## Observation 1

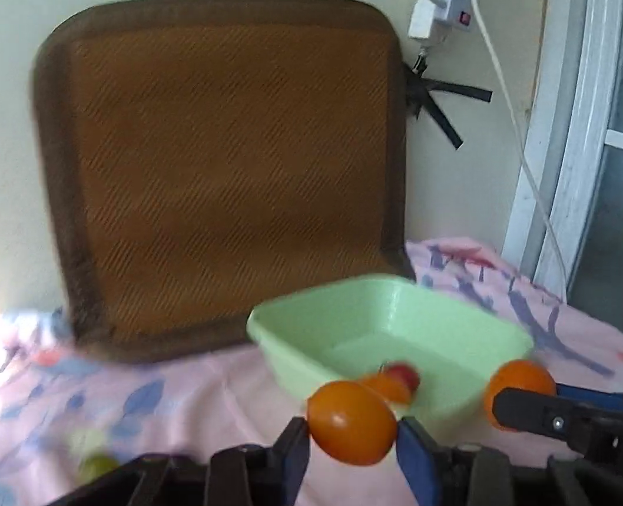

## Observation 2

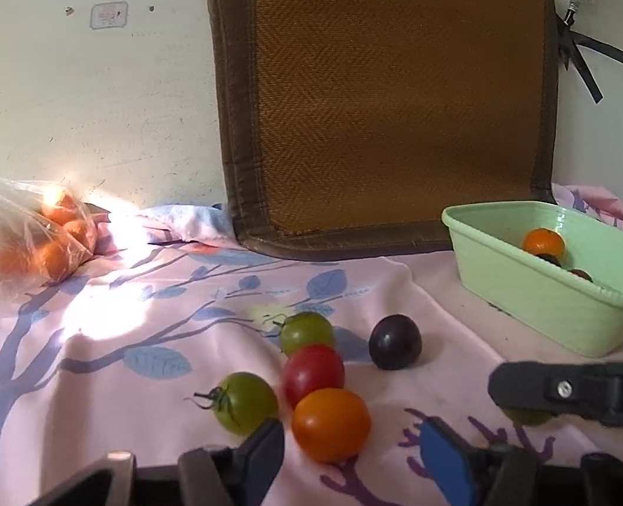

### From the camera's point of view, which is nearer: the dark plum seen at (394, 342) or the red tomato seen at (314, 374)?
red tomato

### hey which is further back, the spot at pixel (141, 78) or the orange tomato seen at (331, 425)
spot at pixel (141, 78)

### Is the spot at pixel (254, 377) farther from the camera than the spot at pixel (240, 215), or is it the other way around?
spot at pixel (240, 215)

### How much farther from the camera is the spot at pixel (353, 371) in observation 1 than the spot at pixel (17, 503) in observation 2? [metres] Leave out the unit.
0.209

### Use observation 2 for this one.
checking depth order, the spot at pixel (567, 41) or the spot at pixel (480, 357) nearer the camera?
spot at pixel (480, 357)

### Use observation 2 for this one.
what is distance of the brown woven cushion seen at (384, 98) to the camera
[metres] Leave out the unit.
0.392

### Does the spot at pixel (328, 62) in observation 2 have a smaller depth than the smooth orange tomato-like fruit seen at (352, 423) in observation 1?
No

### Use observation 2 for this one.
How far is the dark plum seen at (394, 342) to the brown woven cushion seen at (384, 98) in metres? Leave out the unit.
0.266

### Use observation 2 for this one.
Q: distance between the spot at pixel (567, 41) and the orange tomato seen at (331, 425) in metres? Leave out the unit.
0.519

